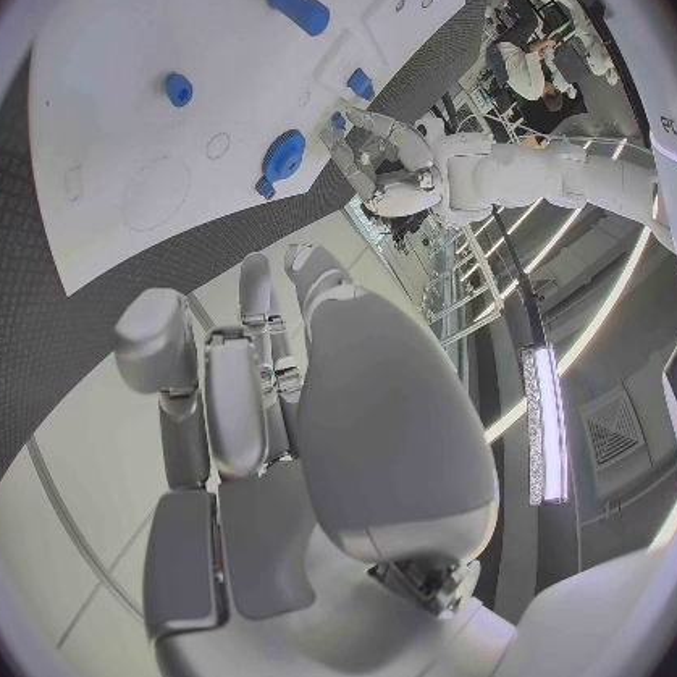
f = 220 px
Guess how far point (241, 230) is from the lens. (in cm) 29.7 centimetres, roughly.
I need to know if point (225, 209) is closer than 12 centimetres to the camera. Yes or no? no
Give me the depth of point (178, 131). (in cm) Depth: 9.9 centimetres.
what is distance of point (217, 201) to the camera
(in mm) 197 millimetres from the camera.
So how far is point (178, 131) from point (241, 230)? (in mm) Roughly 203 millimetres in a straight line.
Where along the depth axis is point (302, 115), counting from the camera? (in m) I'd estimate 0.189 metres.
